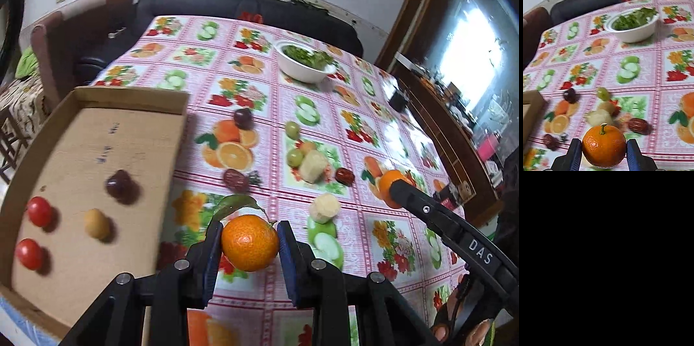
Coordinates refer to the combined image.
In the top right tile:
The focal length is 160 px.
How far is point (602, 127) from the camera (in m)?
0.12
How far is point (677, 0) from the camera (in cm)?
41.1
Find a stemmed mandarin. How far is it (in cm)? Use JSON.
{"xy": [604, 149], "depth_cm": 11.6}
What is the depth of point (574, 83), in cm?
36.9
